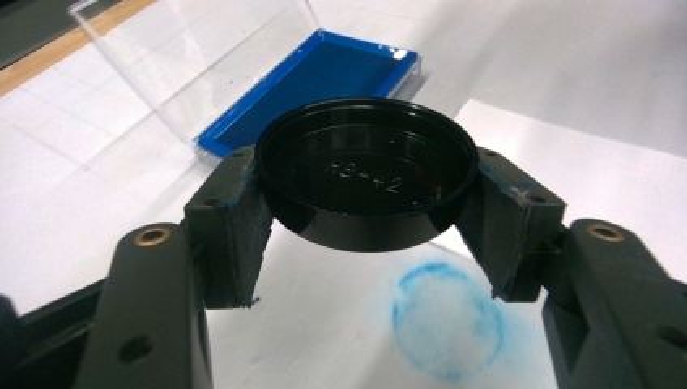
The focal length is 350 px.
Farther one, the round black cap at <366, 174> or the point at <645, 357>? The round black cap at <366, 174>, it's more distant.
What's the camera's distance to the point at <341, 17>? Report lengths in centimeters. Depth: 31.1 cm.
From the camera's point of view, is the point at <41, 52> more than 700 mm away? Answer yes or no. No.
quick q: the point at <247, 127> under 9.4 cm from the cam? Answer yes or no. No.
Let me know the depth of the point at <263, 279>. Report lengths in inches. It's 6.7 in away.
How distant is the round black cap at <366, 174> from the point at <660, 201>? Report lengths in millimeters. 168 mm
